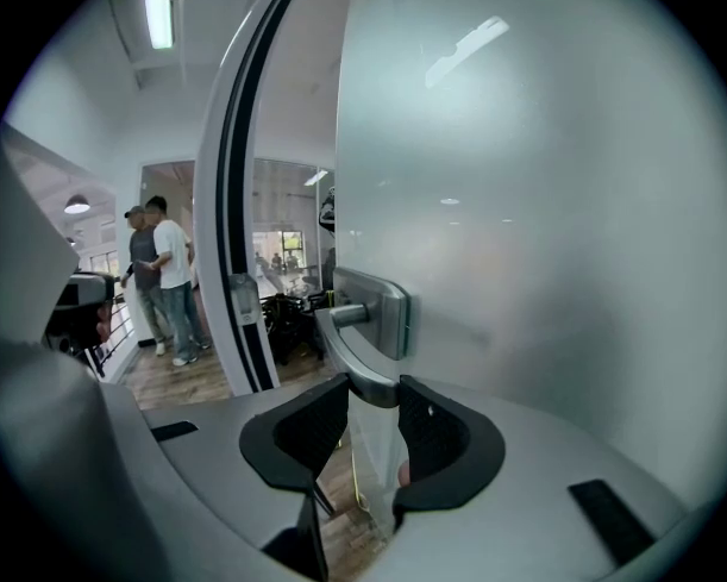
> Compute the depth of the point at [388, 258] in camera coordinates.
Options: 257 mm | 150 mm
150 mm
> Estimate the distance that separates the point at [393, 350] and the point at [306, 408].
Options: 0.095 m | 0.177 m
0.095 m
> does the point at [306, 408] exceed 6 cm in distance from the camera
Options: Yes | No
Yes
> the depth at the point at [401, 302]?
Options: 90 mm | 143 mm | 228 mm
143 mm
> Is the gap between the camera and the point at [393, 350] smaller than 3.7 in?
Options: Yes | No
No
